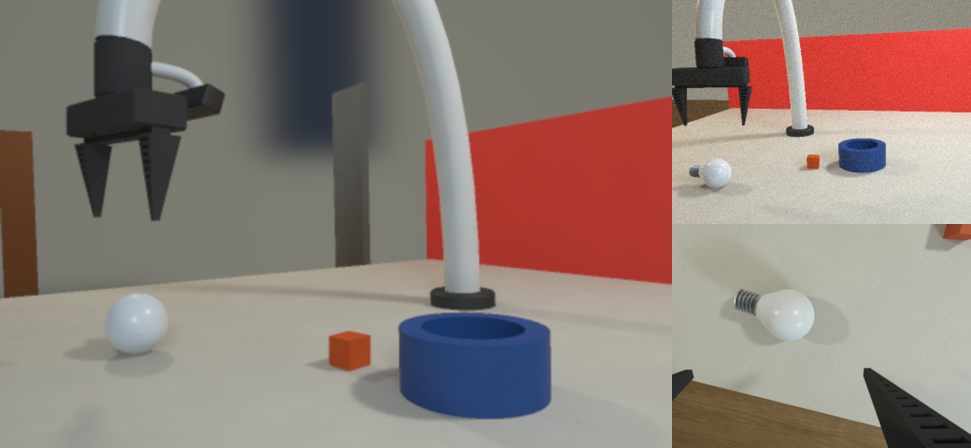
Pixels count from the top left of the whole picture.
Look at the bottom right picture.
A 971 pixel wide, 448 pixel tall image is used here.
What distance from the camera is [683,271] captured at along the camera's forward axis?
0.724ft

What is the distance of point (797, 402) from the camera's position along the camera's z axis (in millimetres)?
284

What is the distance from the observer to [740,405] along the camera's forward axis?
1047 millimetres

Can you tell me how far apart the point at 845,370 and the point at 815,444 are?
1.096m

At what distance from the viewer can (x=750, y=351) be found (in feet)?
0.839

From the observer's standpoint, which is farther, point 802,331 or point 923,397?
point 923,397

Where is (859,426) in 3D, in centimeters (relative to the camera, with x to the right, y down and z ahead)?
(23.5, 56.1, 109.2)

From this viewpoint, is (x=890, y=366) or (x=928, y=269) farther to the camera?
(x=890, y=366)

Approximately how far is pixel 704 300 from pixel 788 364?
0.141 m

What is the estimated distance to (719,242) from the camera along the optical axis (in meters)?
0.210

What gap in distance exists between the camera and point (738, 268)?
8.63 inches

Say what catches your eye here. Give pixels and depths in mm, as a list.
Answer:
- bulb [779, 311]: 179 mm

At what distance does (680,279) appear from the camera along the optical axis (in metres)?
0.224

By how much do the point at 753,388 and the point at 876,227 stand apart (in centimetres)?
27.6

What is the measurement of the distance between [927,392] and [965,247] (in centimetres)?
20.4

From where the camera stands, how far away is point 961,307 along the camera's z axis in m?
0.232

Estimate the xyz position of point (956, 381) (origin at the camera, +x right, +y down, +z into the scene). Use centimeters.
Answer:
(20.6, 7.0, 26.9)

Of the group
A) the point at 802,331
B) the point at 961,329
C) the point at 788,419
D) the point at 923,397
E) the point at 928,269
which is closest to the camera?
the point at 802,331
